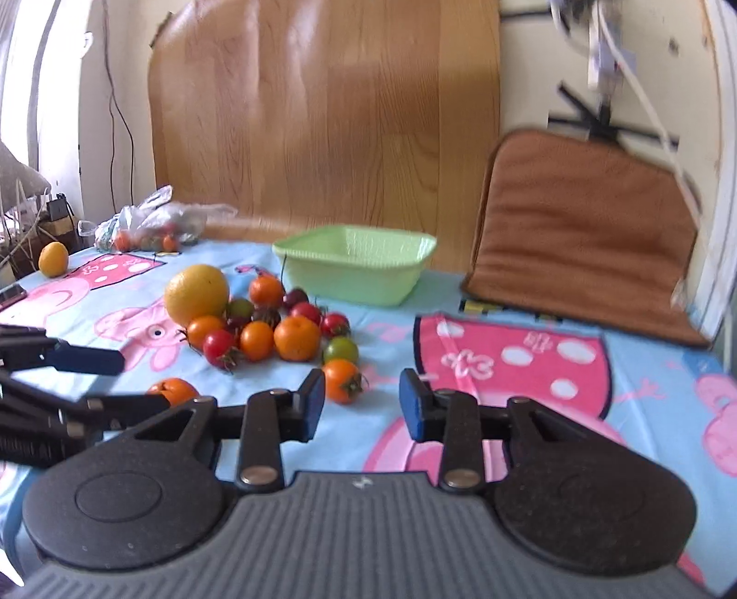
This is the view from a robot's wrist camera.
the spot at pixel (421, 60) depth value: 410 mm
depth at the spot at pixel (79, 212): 657 mm
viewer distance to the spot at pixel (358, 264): 333 mm
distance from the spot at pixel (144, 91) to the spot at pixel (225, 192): 387 mm
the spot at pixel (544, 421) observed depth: 75 mm
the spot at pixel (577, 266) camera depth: 442 mm
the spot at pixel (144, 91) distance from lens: 617 mm
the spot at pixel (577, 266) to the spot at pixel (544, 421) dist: 469 mm
